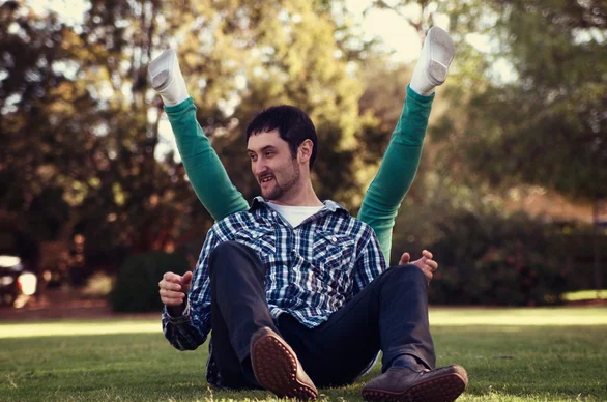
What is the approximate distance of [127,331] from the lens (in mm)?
9632

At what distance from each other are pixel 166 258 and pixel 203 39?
5.35 meters

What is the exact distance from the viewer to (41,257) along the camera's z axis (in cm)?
2059

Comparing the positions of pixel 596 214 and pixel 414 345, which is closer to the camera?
pixel 414 345

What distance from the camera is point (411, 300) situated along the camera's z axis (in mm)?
2990

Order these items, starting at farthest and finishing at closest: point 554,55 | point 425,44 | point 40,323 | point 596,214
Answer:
1. point 596,214
2. point 554,55
3. point 40,323
4. point 425,44

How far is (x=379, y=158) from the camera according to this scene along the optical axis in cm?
2005

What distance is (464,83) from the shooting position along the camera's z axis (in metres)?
21.7

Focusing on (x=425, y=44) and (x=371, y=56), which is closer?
(x=425, y=44)

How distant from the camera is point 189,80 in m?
17.7

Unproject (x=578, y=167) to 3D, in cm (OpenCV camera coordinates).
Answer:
(570, -70, 1650)

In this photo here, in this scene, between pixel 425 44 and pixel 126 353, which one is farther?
pixel 126 353

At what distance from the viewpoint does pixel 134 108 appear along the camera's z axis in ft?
57.6

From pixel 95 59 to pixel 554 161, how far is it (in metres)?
10.1

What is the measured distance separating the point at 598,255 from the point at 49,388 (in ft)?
56.9

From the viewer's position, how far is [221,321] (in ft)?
10.3

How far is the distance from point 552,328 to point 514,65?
33.8 feet

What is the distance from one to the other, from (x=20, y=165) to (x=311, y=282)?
46.4ft

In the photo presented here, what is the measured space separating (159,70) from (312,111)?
14.3 m

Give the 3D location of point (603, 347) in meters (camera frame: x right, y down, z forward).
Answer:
(2.20, 1.08, 5.85)

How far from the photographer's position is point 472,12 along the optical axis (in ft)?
65.5

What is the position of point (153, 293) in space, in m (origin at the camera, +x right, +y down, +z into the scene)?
(-2.95, 1.83, 15.71)

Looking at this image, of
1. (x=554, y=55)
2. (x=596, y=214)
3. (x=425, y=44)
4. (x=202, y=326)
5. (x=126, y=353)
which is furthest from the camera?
(x=596, y=214)
